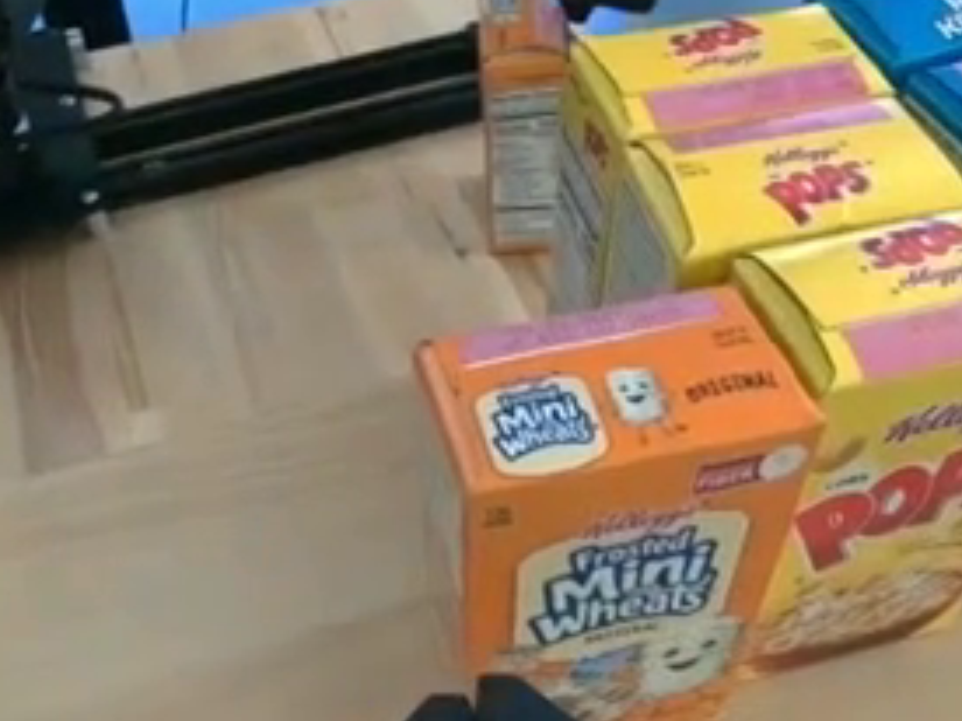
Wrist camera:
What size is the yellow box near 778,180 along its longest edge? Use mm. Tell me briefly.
The overall length of the yellow box near 778,180 works out to 76 millimeters.
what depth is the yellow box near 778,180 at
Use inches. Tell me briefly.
The range from the camera to the yellow box near 778,180 is 10.2 inches.
